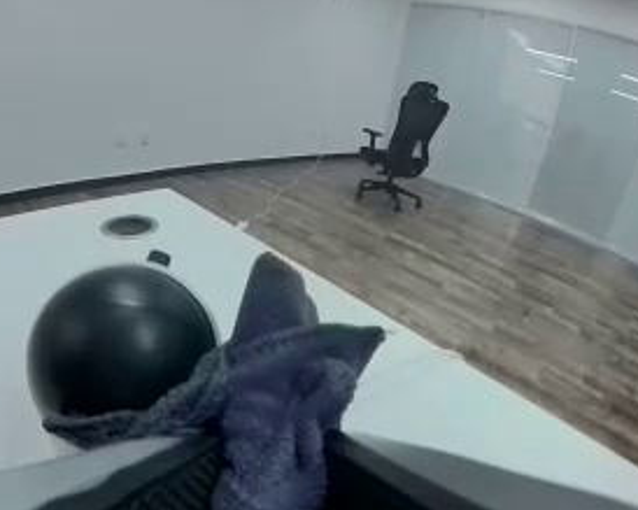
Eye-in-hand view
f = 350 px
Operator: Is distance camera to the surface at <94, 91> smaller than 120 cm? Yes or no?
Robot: no
